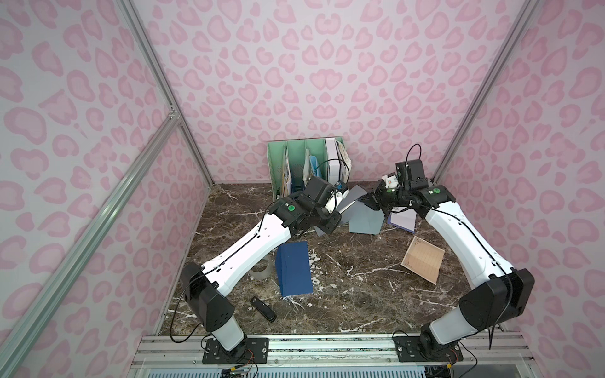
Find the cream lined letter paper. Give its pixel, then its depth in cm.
(422, 257), 95.6 cm
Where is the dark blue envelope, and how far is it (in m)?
(294, 272), 0.921 m
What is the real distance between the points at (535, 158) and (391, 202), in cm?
49.2
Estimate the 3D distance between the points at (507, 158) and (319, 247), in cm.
75.5
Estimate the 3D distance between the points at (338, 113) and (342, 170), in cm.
25.1
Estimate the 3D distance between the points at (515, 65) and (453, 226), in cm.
69.7
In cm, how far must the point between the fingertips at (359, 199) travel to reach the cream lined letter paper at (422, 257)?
40.8
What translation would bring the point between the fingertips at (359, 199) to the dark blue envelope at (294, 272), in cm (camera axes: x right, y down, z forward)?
-22.7, 28.3, 13.0
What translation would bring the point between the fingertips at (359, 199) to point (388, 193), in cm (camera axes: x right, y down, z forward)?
6.1, -1.7, -11.0
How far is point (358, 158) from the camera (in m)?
1.176
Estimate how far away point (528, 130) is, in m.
0.752
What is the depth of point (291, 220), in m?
0.504
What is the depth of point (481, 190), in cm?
96.1
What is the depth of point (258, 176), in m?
1.254
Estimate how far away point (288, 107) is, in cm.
97.2
